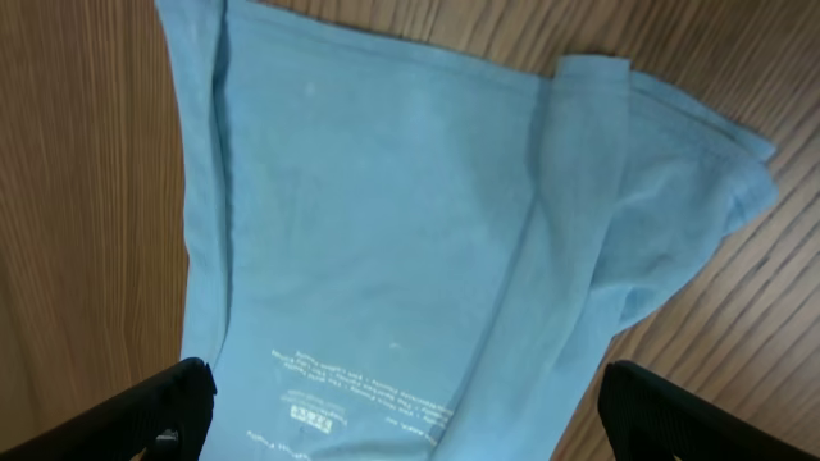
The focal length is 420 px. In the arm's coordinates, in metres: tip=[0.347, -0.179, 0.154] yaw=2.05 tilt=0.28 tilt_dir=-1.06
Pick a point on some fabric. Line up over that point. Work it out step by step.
Fabric: pixel (456, 210)
Going straight down, the gripper lands at: (486, 174)
Error right in the image ≈ -0.016 m
Error up in the image ≈ -0.024 m
Image right, in the arm's axes = (cos(yaw), sin(yaw)) = (cos(2.05), sin(2.05)) = (-0.461, 0.887)
Image up, in the arm's axes = (-sin(yaw), cos(yaw)) = (-0.887, -0.461)
Move = error right × image right + error up × image up = -0.016 × (-0.461, 0.887) + (-0.024) × (-0.887, -0.461) = (0.029, -0.003) m
Target = tip + move = (0.347, -0.179) + (0.029, -0.003) = (0.376, -0.182) m
Distance to move = √(0.029² + (-0.003)²) = 0.029 m
Lined up before moving (within 0.02 m)? 0.029 ≥ 0.02, so no
